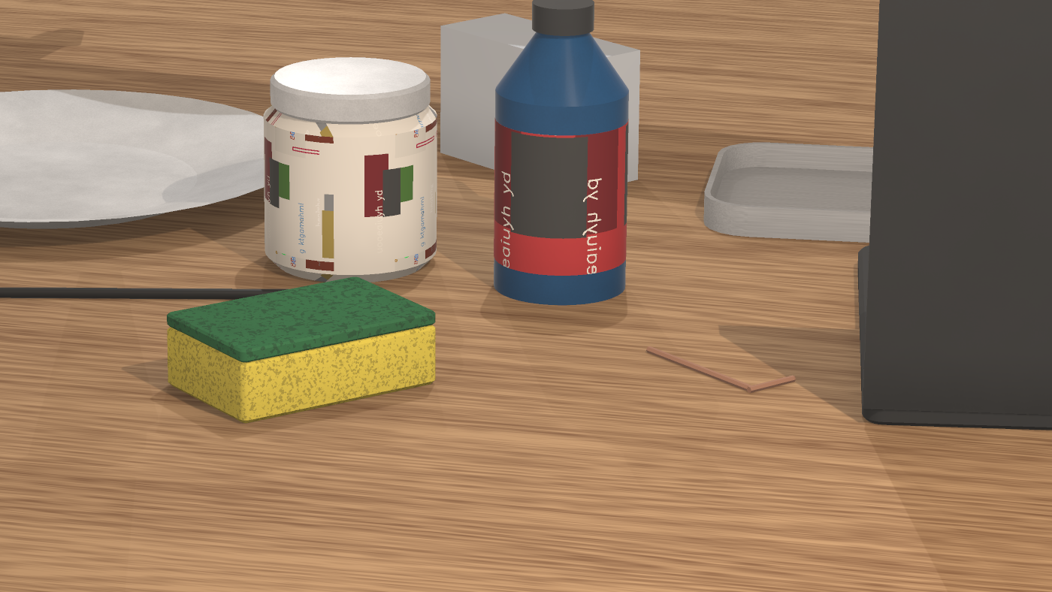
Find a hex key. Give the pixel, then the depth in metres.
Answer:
[720,376], 1.894 metres

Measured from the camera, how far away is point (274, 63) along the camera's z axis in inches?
96.62

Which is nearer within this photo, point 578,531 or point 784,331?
point 578,531

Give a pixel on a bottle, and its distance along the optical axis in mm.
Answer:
(560, 164), 1982 mm

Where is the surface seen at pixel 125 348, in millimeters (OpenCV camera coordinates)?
(-187, 24, 1933)

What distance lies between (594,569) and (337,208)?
402 mm

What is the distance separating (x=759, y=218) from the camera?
6.937 ft

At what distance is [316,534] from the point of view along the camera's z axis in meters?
1.700

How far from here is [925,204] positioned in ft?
5.837

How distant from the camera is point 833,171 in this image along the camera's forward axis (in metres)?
2.227

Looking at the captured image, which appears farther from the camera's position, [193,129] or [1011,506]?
[193,129]

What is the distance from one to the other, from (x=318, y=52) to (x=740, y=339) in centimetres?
59.7

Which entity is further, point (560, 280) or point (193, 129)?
point (193, 129)

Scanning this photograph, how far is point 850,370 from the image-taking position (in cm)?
191.3

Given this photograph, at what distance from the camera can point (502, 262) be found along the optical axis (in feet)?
6.607

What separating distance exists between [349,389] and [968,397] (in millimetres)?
276

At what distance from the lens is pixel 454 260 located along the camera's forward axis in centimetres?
207.3

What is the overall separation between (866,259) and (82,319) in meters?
0.386

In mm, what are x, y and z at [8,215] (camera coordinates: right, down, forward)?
(-266, -41, 2128)
